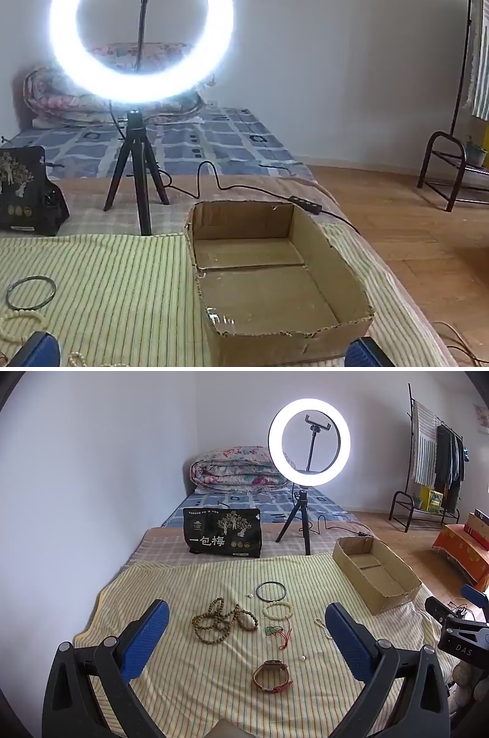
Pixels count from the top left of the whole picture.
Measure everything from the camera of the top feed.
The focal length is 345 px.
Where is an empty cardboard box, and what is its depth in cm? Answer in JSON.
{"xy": [354, 293], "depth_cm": 35.4}
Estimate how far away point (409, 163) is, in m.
1.92
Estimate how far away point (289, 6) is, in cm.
145.8
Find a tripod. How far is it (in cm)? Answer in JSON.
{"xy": [141, 14], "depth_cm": 40.8}
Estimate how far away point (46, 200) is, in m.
0.51
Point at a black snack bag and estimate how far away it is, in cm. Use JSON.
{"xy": [1, 193], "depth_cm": 51.2}
